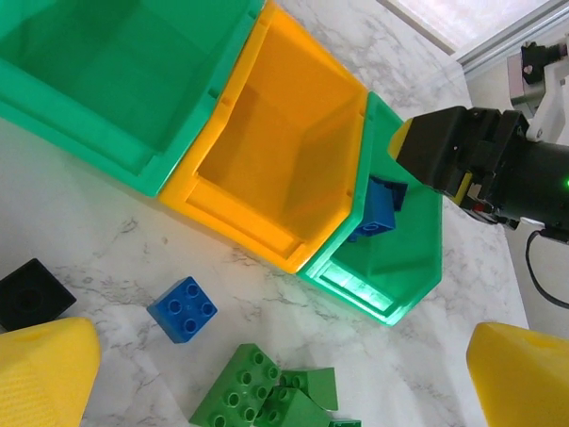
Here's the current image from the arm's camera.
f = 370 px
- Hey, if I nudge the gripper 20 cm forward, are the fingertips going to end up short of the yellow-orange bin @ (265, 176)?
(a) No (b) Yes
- (b) Yes
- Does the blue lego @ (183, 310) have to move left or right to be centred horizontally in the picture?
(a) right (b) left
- (a) right
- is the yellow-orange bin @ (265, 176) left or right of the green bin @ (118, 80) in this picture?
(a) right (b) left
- (a) right
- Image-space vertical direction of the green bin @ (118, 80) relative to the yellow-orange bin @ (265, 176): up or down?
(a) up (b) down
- (a) up
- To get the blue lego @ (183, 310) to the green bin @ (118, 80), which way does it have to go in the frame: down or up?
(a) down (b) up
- (b) up
